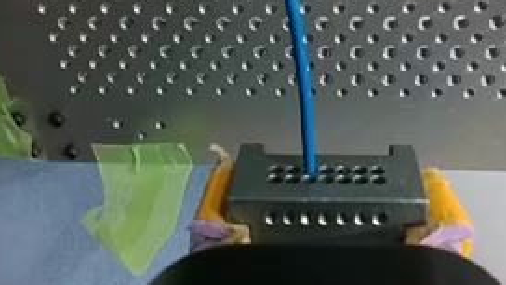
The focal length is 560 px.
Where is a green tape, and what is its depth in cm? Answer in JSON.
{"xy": [146, 170], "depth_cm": 42.0}
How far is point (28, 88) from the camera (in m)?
0.383
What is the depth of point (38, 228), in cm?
51.6
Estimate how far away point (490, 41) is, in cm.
33.0
